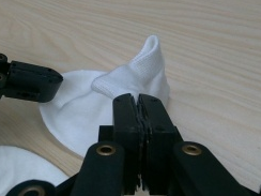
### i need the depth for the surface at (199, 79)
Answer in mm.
206 mm

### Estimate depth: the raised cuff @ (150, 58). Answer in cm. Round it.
12 cm

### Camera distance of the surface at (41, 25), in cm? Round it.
28 cm

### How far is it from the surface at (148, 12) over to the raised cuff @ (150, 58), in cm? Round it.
17 cm

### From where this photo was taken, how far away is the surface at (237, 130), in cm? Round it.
18 cm

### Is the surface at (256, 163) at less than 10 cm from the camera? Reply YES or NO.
NO

